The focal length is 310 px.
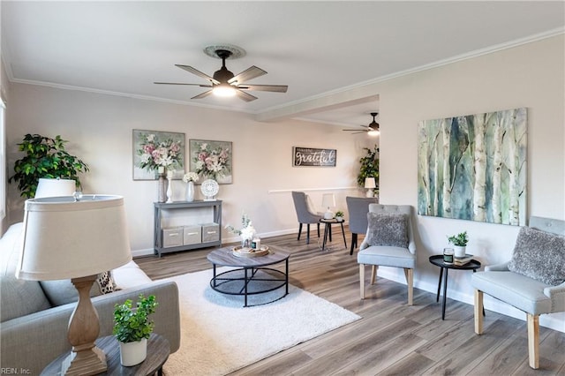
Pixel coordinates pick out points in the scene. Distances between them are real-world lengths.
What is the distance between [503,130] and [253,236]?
2793mm

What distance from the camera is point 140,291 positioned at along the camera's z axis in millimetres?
1833

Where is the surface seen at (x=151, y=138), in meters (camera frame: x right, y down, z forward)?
(-2.19, -0.83, 5.16)

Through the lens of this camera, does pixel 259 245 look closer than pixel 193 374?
No

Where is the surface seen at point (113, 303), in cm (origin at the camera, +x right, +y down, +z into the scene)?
(-93, 64, 171)

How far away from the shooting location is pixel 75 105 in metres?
4.56

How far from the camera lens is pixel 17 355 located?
4.65ft

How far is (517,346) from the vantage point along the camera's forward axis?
2479 mm

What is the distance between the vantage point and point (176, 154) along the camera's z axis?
5410 mm

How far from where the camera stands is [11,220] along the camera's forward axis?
415 cm

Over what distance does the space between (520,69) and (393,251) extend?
214 centimetres

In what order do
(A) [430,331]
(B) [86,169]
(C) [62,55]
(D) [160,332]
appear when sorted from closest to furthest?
(D) [160,332] → (A) [430,331] → (C) [62,55] → (B) [86,169]

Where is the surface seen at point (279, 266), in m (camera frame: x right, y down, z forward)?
(-0.05, 1.16, 4.61)

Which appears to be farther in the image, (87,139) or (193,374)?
(87,139)

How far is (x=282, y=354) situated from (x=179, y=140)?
416cm

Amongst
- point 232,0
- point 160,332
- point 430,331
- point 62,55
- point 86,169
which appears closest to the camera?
point 160,332

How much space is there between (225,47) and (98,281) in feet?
7.67

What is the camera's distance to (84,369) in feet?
4.07

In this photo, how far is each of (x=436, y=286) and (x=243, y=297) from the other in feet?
7.30

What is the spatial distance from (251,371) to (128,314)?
3.88ft

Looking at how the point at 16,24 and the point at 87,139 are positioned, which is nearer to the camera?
the point at 16,24

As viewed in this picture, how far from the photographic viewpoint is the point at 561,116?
269 centimetres

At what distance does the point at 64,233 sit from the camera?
3.62ft
